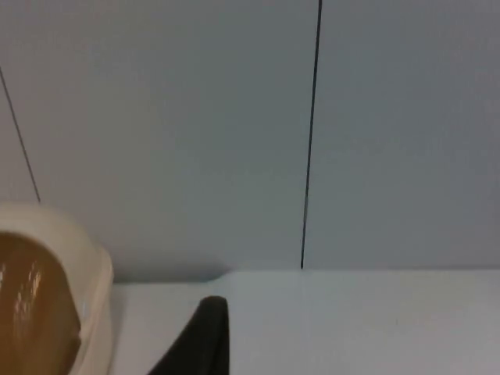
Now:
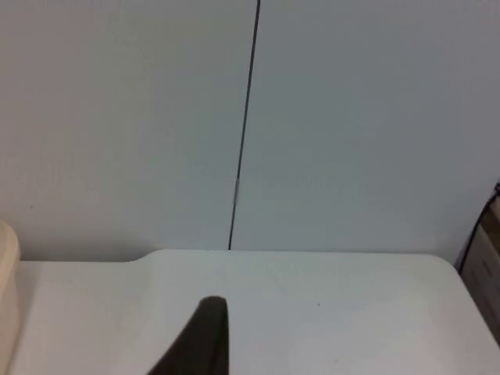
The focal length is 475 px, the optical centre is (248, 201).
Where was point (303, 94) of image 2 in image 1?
[366, 111]
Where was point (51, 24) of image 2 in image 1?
[133, 68]
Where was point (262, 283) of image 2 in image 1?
[336, 300]
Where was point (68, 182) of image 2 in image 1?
[150, 210]
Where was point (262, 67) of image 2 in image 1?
[324, 89]
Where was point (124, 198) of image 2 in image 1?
[200, 222]
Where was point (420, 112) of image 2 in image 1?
[488, 120]
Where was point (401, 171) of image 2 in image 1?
[474, 181]
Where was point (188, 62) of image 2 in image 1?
[255, 91]
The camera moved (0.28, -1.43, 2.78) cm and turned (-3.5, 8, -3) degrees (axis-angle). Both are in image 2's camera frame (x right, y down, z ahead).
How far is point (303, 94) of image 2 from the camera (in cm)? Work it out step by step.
In image 1: (366, 111)
Lens distortion: small
Without the rotation = (366, 111) rotated by (3.5, -8, 3) degrees = (304, 88)
Disparity in y = 88 - 94 = -6 px, too small to triangulate
Depth by eye ≈ 59.1 cm
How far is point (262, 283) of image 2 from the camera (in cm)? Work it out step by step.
In image 1: (336, 300)
Lens distortion: small
Without the rotation = (336, 300) rotated by (3.5, -8, 3) degrees = (264, 271)
Disparity in y = 271 - 283 = -12 px
Pixels from centre = 271 - 201 = 70 px
Depth = (focal length * move down - pixels from centre * move ahead) / disparity = (475 * (-1.43) - 70 * 2.78) / (-12) = (-679.25 - 194.6) / (-12) = -873.85 / (-12) = 72.8 cm
